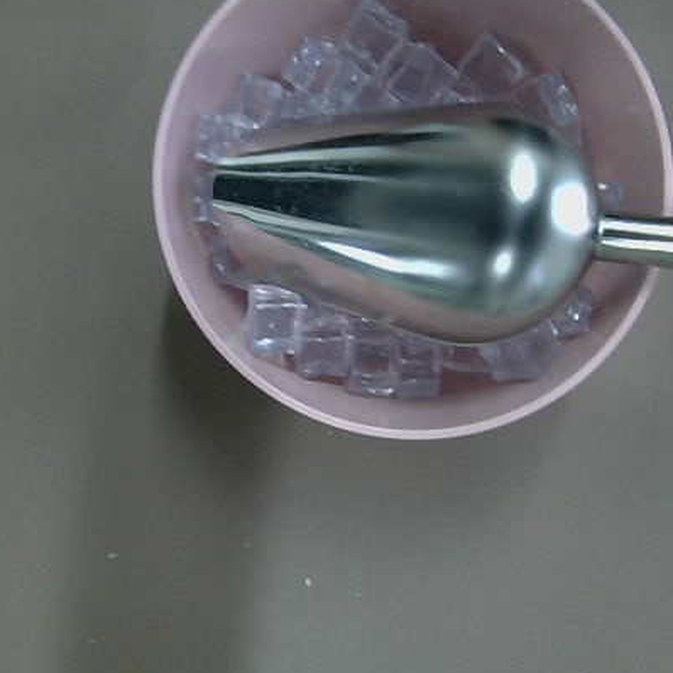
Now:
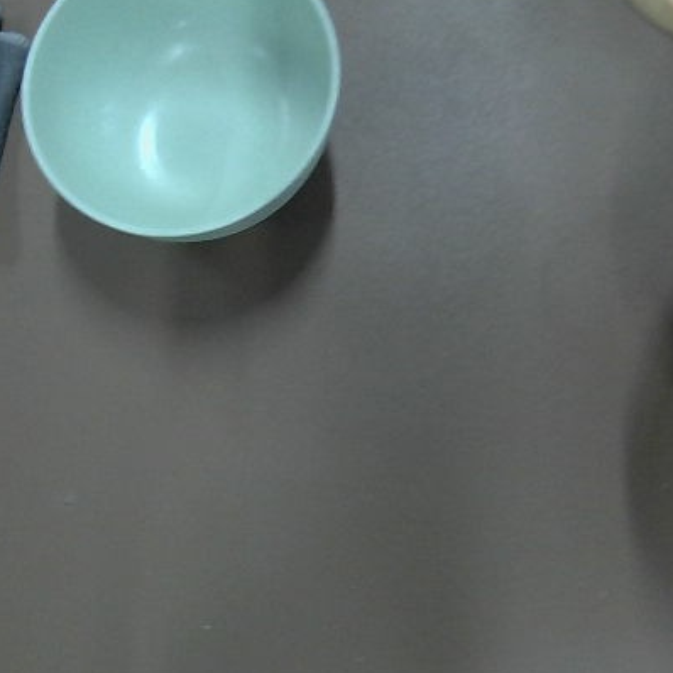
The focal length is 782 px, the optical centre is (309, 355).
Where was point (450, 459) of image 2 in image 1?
[37, 259]
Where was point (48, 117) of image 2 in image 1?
out of view
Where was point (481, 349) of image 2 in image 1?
[83, 173]
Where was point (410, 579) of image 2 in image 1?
out of view
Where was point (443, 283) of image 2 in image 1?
[66, 111]
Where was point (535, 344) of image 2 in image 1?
[128, 177]
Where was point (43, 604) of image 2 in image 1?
out of view
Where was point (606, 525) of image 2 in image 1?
[147, 334]
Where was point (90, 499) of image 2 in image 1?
out of view
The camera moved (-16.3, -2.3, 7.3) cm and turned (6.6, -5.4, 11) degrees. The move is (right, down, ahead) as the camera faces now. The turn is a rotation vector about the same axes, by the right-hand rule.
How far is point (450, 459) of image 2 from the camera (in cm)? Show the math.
Same point in image 1: (37, 259)
Lens distortion: small
Corrected for the turn = (37, 259) rotated by (-6.6, 5.4, -11) degrees = (113, 395)
Shift in x = 113 − 450 = -337 px
Pixels from centre = 113 − 309 = -196 px
Depth = (focal length × move right − pixels from centre × move ahead) / shift = (782 × (-16.3) − (-196) × 7.3) / (-337) = (-12746.6 − (-1430.8)) / (-337) = -11315.8 / (-337) = 33.6 cm
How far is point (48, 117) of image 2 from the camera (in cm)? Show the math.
Same point in image 1: out of view, so can't triangulate
Estimated depth ≈ 33.5 cm
